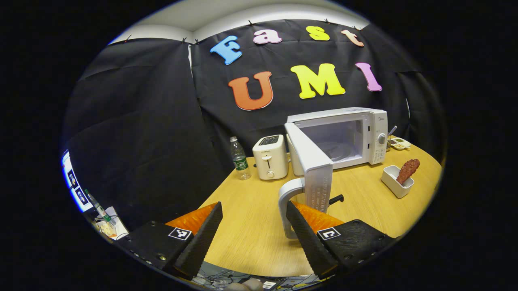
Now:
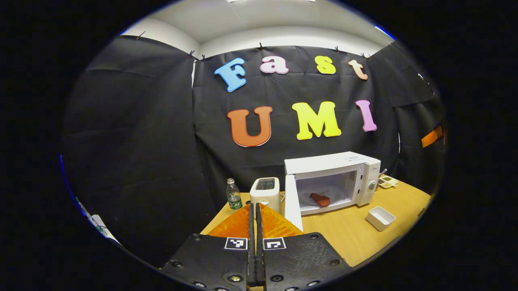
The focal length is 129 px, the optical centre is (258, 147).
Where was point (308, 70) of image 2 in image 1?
[301, 38]
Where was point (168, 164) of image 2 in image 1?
[177, 137]
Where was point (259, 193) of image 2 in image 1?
[261, 148]
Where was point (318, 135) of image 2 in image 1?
[321, 93]
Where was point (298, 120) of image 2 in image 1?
[299, 80]
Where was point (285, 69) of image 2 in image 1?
[278, 39]
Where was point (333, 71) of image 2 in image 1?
[327, 38]
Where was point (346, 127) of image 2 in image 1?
[349, 86]
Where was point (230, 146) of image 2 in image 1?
[234, 112]
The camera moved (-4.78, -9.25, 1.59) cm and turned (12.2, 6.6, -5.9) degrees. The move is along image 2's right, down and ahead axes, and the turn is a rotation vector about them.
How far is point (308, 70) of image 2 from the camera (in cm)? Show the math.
Match in image 1: (301, 38)
Lens distortion: too large to triangulate
Estimated depth ≈ 77.7 cm
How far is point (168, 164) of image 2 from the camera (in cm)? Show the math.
Match in image 1: (177, 137)
Lens distortion: too large to triangulate
Estimated depth ≈ 59.9 cm
